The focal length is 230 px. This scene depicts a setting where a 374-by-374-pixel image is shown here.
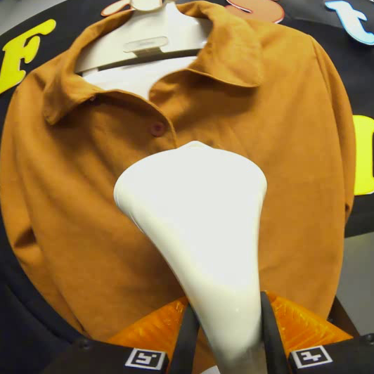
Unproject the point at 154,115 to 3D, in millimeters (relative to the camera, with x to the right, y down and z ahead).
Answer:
(-30, -71, 192)

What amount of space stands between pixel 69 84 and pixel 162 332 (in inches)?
8.89

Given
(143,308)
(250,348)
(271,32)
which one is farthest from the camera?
(143,308)

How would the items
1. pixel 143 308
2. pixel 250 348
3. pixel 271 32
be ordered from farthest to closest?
1. pixel 143 308
2. pixel 271 32
3. pixel 250 348

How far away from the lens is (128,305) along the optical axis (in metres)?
0.24

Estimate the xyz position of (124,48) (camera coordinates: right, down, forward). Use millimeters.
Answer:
(-73, -163, 192)

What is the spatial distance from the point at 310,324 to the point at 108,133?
0.23 metres

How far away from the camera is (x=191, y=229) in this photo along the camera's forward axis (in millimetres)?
120

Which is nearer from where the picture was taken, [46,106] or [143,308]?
[46,106]

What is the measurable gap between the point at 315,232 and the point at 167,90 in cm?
21.4

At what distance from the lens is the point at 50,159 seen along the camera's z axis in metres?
0.21

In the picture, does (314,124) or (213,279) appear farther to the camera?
(314,124)

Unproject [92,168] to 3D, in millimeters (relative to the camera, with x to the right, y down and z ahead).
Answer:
(-94, -22, 216)

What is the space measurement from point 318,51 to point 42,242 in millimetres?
403

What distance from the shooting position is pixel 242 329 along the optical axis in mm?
97

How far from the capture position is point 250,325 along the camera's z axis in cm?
9.8

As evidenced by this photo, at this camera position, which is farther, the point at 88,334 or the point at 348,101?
the point at 88,334

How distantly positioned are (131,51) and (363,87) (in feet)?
2.59

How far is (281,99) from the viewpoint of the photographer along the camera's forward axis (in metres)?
0.19

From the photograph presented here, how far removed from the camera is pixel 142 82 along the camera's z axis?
19.5 centimetres

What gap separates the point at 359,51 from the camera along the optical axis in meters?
0.51

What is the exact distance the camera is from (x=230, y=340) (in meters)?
0.10

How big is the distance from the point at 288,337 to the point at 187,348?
1.80 inches
